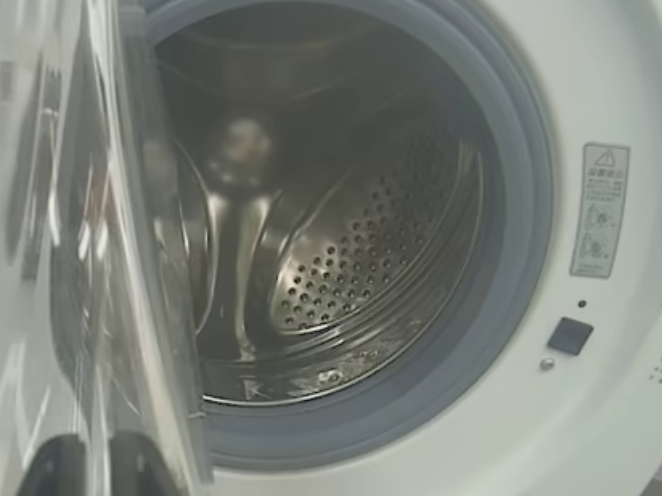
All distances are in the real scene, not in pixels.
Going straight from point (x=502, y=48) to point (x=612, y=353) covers 211mm.
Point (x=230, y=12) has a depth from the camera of 476mm.
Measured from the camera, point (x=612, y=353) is 570mm away.
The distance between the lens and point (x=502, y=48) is 505mm.
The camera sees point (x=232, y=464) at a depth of 561mm.
